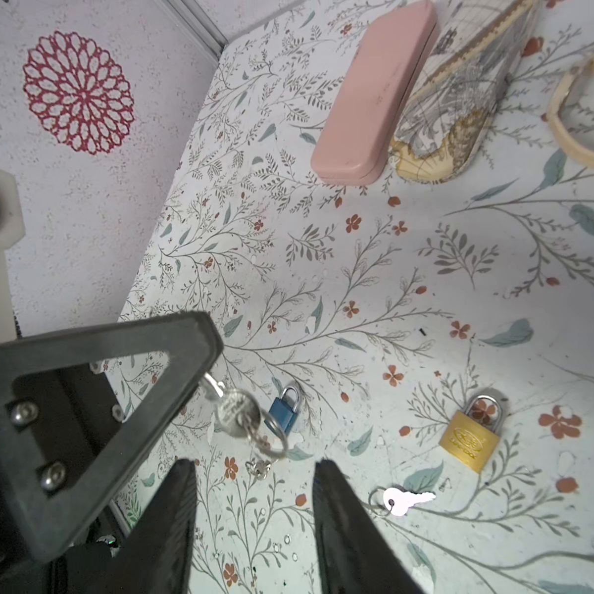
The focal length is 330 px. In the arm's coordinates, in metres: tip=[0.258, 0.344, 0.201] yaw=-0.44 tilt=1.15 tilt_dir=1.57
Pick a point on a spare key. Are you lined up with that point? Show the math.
Spare key: at (408, 500)
Where the gripper would land if lowered vertically: (446, 480)
Gap right in the picture ≈ -0.026 m
Gap up in the picture ≈ -0.010 m
Picture right, in the arm's axes = (cos(yaw), sin(yaw)) = (cos(-0.44), sin(-0.44)) = (0.905, -0.426)
Picture up, in the arm's axes = (-sin(yaw), cos(yaw)) = (0.426, 0.905)
Move = gap right × picture right + gap up × picture up = -0.026 × (0.905, -0.426) + (-0.010) × (0.426, 0.905) = (-0.028, 0.002) m
Target = tip + move = (0.258, 0.344) + (-0.028, 0.002) = (0.230, 0.346) m
Distance to move = √((-0.028)² + 0.002²) = 0.028 m
Lined up (within 0.02 m)? 0.028 ≥ 0.02, so no
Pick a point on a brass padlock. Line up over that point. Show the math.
Brass padlock: at (470, 437)
Where the gripper would land if lowered vertically: (446, 480)
Gap right in the picture ≈ 0.022 m
Gap up in the picture ≈ 0.021 m
Picture right, in the arm's axes = (cos(yaw), sin(yaw)) = (cos(-0.44), sin(-0.44)) = (0.905, -0.426)
Picture up, in the arm's axes = (-sin(yaw), cos(yaw)) = (0.426, 0.905)
Move = gap right × picture right + gap up × picture up = 0.022 × (0.905, -0.426) + 0.021 × (0.426, 0.905) = (0.029, 0.010) m
Target = tip + move = (0.258, 0.344) + (0.029, 0.010) = (0.287, 0.354) m
Distance to move = √(0.029² + 0.010²) = 0.031 m
Lined up before moving (within 0.02 m)? 0.031 ≥ 0.02, so no
